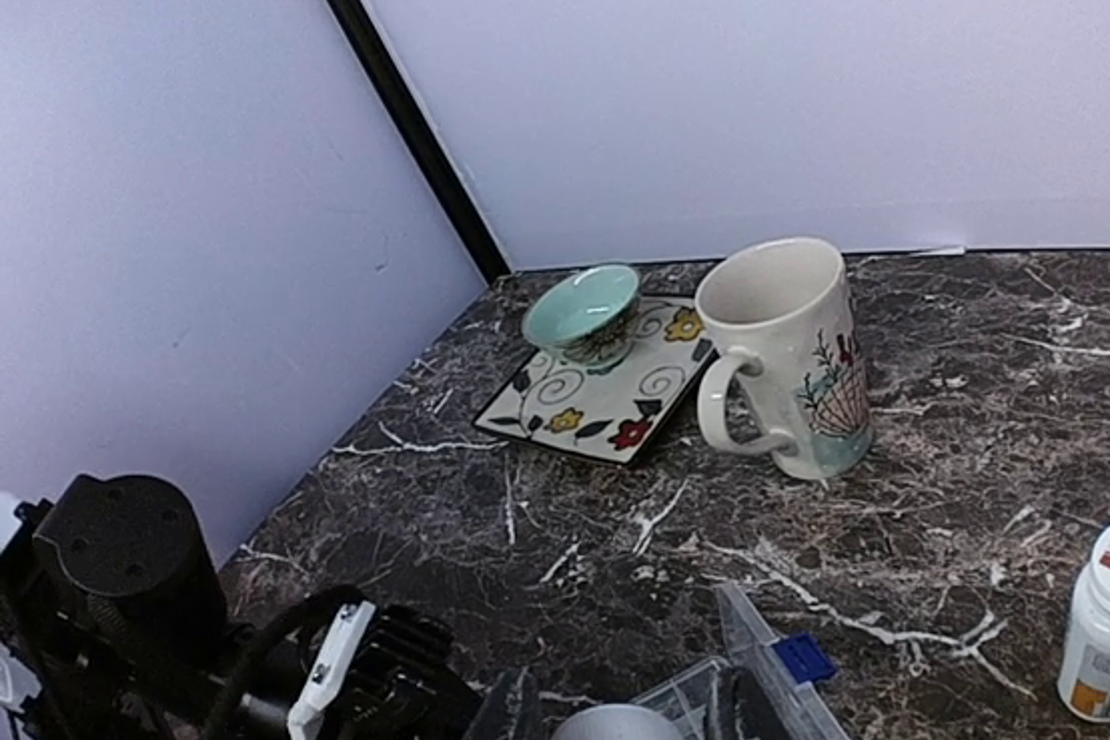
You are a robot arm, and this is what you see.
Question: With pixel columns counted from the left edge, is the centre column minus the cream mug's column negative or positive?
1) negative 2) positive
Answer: 1

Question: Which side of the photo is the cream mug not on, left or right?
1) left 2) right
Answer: 1

